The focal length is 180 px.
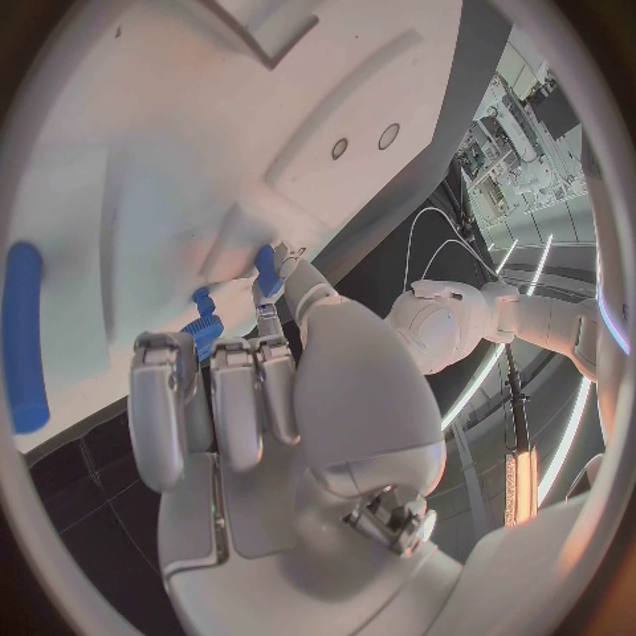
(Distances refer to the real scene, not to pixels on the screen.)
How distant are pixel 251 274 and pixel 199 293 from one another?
4.7cm

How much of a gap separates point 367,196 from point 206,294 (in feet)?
0.614

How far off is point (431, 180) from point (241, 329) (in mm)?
484

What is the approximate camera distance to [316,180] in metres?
0.106

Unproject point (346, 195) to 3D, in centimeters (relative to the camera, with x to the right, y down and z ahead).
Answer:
(3.2, -9.2, 15.0)

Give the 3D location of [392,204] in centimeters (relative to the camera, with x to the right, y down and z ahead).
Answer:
(15.1, -17.0, 28.8)

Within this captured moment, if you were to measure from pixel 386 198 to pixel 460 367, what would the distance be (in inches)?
48.47

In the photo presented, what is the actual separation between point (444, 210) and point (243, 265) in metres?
0.745

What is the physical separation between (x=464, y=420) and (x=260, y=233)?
11.412 ft

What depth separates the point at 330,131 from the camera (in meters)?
0.077

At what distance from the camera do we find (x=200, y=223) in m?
0.079

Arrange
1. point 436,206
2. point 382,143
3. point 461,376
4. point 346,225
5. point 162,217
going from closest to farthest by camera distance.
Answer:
point 162,217 → point 382,143 → point 346,225 → point 436,206 → point 461,376

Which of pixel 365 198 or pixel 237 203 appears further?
pixel 365 198

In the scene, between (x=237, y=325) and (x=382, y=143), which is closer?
(x=382, y=143)

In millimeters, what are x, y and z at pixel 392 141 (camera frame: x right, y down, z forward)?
(67, -118, 111)

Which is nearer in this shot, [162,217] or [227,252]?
[162,217]

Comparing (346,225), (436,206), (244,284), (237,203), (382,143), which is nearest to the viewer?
(237,203)

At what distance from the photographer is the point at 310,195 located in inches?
4.54

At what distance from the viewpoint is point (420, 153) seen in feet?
0.552

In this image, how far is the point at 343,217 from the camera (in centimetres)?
18.3

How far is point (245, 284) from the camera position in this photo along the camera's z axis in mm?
177

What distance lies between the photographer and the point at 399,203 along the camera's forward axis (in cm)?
30.7

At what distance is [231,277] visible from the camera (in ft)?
0.431
